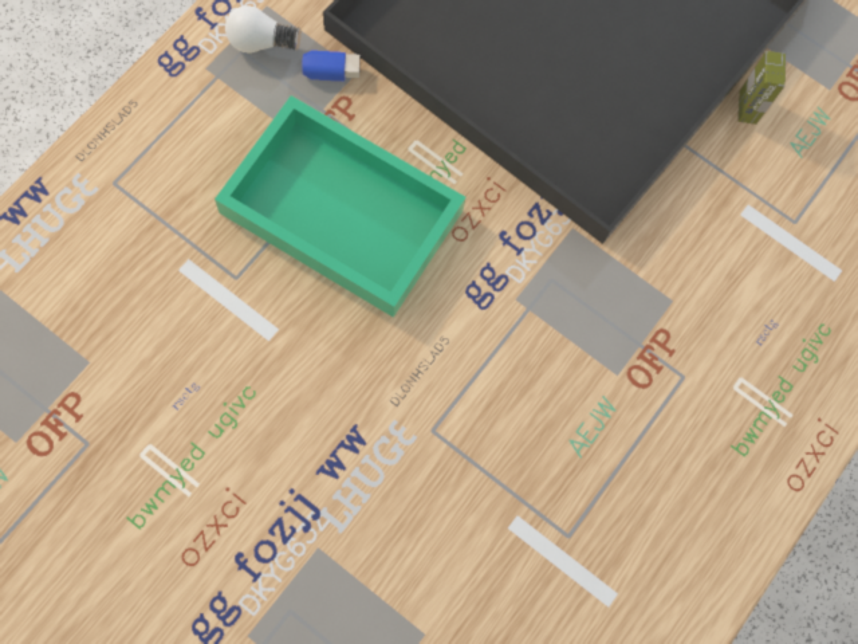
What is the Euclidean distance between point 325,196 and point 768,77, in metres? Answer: 0.31
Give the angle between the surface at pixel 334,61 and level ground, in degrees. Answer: 0
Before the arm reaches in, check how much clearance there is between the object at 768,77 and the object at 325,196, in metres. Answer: 0.21
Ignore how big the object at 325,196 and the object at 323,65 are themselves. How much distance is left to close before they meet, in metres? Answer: 0.03
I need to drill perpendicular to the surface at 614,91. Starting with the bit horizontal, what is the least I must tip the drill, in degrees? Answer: 90
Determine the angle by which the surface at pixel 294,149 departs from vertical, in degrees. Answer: 90
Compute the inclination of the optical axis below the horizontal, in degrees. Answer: 73
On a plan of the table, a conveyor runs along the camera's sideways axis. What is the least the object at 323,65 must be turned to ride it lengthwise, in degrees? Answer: 2
